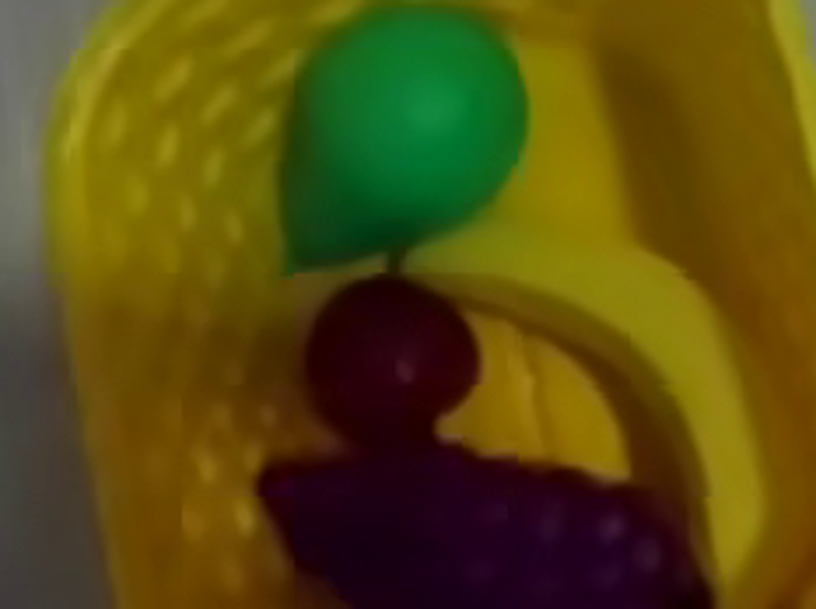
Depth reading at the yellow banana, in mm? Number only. 383
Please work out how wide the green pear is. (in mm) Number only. 70
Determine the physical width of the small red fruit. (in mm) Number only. 46
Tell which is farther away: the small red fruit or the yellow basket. small red fruit
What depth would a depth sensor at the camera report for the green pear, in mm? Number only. 377
